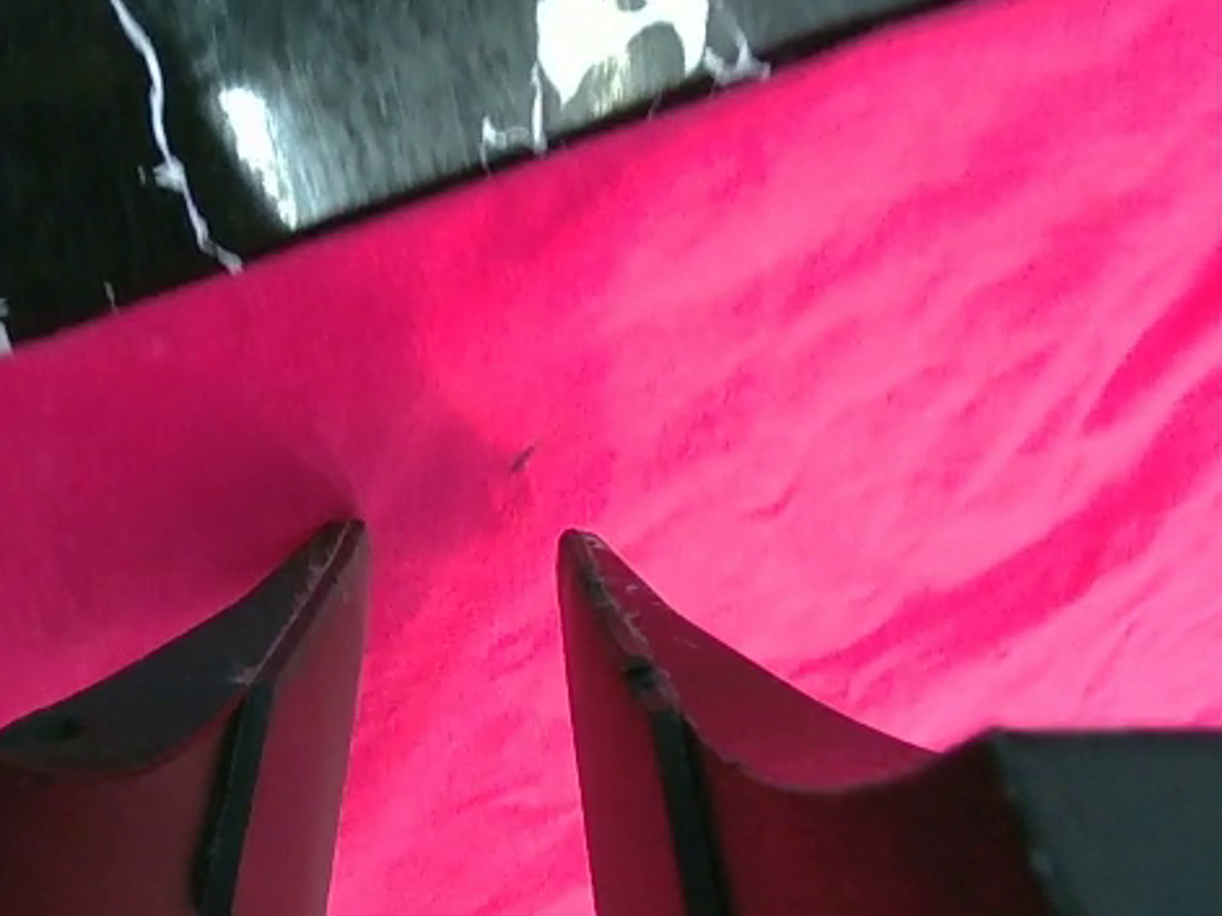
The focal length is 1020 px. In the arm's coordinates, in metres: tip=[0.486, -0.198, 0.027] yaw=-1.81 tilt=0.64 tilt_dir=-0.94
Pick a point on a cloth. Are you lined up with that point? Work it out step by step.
Cloth: at (896, 343)
Spot straight below the gripper: (432, 523)
Error right in the image ≈ 0.091 m
Error up in the image ≈ 0.019 m
Image right, in the arm's axes = (cos(yaw), sin(yaw)) = (cos(-1.81), sin(-1.81)) = (-0.237, -0.972)
Image up, in the arm's axes = (-sin(yaw), cos(yaw)) = (0.972, -0.237)
Move = error right × image right + error up × image up = 0.091 × (-0.237, -0.972) + 0.019 × (0.972, -0.237) = (-0.003, -0.093) m
Goal = tip + move = (0.486, -0.198) + (-0.003, -0.093) = (0.483, -0.291) m
Length of the move = √((-0.003)² + (-0.093)²) = 0.093 m
Lined up (within 0.02 m)? 0.093 ≥ 0.02, so no
